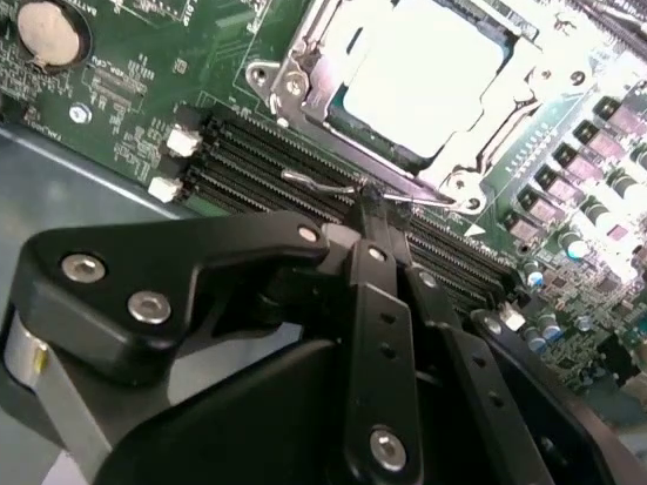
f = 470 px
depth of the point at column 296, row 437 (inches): 2.6
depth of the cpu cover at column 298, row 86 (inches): 6.3
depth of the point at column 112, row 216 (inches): 7.1
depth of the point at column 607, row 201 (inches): 7.0
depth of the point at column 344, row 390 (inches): 2.8
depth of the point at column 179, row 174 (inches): 6.6
